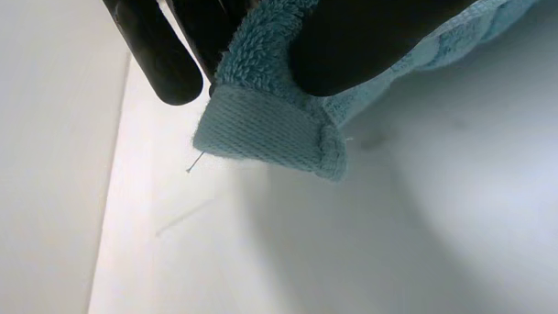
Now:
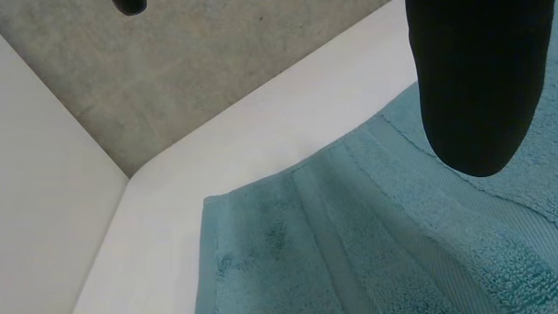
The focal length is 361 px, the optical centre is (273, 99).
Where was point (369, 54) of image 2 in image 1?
out of view
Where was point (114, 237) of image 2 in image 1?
[137, 67]
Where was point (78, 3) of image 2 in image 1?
out of view
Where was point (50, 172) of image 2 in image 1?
[75, 13]
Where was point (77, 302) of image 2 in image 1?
[122, 108]
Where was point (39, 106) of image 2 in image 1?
out of view
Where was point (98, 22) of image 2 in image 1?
out of view
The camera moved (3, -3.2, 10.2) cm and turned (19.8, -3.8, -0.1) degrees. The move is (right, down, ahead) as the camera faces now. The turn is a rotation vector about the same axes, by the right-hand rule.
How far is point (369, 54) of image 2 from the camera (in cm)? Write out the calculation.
Same point in image 1: out of view, so can't triangulate
Estimated depth ≈ 50.7 cm
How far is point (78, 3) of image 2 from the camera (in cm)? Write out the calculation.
Same point in image 1: out of view, so can't triangulate
Estimated depth ≈ 56.9 cm
